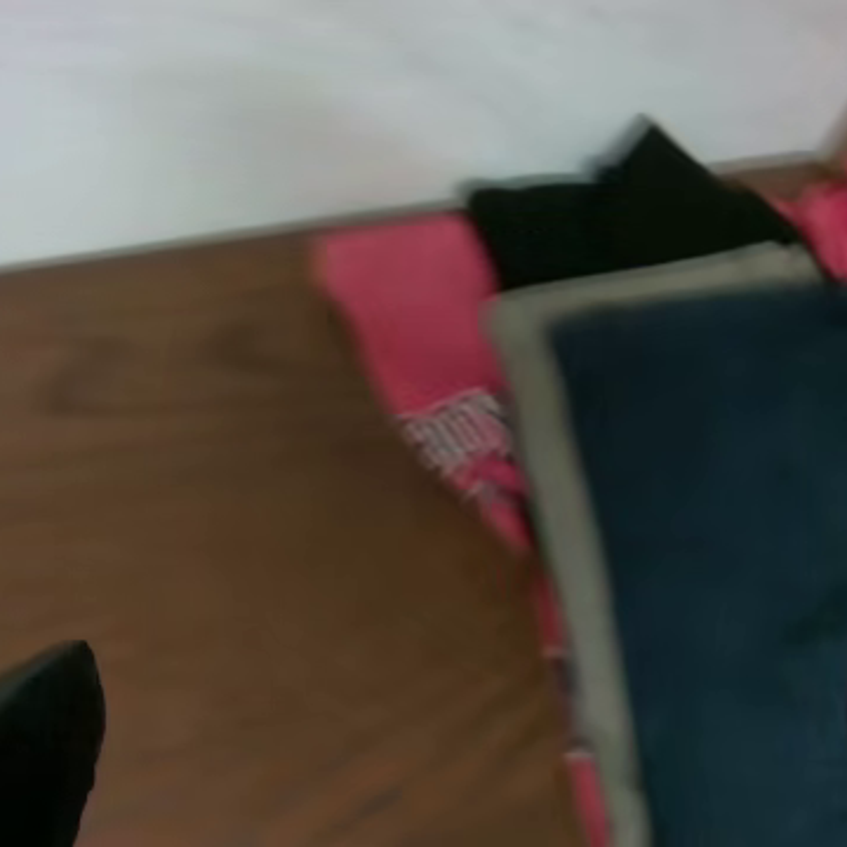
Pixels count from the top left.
what's the forward distance to the navy cloth @ (815, 528) from the fingertips along the approach axis
Roughly is fine. Tell me briefly. -> The navy cloth @ (815, 528) is 26 cm ahead.
Do I correct left or right to get aligned with the navy cloth @ (815, 528)? Tell me briefly. -> right
